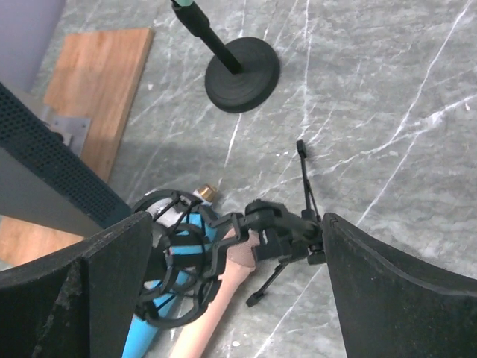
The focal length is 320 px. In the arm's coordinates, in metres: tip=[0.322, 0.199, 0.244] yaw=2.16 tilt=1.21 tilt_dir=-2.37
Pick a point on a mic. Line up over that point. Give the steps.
Mic: at (190, 344)
Going straight down, the gripper lands at: (286, 235)
Error right in the picture ≈ -0.159 m
Error up in the picture ≈ -0.098 m
Picture right, in the arm's axes = (cos(yaw), sin(yaw)) = (cos(2.16), sin(2.16)) = (-0.556, 0.831)
Picture up, in the arm's axes = (-sin(yaw), cos(yaw)) = (-0.831, -0.556)
Move = error right × picture right + error up × picture up = -0.159 × (-0.556, 0.831) + (-0.098) × (-0.831, -0.556) = (0.170, -0.078) m
New position = tip + move = (0.322, 0.199) + (0.170, -0.078) = (0.492, 0.121) m
Distance to move = √(0.170² + (-0.078)²) = 0.187 m
Lined up before the move (within 0.02 m)? 0.187 ≥ 0.02, so no
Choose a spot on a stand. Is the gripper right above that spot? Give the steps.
Stand: at (243, 67)
Going straight down, the gripper lands at: (286, 235)
Error right in the picture ≈ -0.097 m
Error up in the picture ≈ 0.242 m
Picture right, in the arm's axes = (cos(yaw), sin(yaw)) = (cos(2.16), sin(2.16)) = (-0.556, 0.831)
Picture up, in the arm's axes = (-sin(yaw), cos(yaw)) = (-0.831, -0.556)
Move = error right × picture right + error up × picture up = -0.097 × (-0.556, 0.831) + 0.242 × (-0.831, -0.556) = (-0.147, -0.215) m
New position = tip + move = (0.322, 0.199) + (-0.147, -0.215) = (0.175, -0.016) m
Distance to move = √((-0.147)² + (-0.215)²) = 0.260 m
Lined up (within 0.02 m)? 0.260 ≥ 0.02, so no
